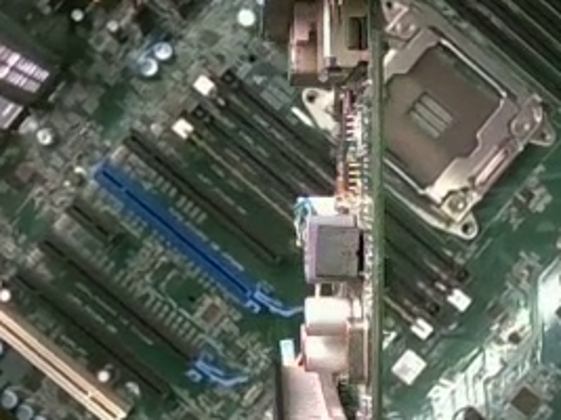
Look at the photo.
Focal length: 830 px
Query: Determine whether pixel [53, 229] or the gpu seen at [372, 330] is closer to the camera.
Result: Going with the gpu seen at [372, 330].
Query: Are the camera and pixel [450, 330] separated by more than 21 cm? (Y/N)
Result: Y
Query: closer one? pixel [366, 51] / pixel [150, 202]
Result: That would be pixel [366, 51].
Query: From the viewpoint of this shot, is pixel [139, 57] under 20 cm away? (Y/N)
Result: N
Query: Along the viewing direction, how far away is pixel [196, 118]? Report lengths in centimetres.
Result: 37.7 cm from the camera.
Query: What distance is pixel [545, 200] from the camera at? Report lengths in centimetres.
Result: The camera is 38.6 cm from pixel [545, 200].
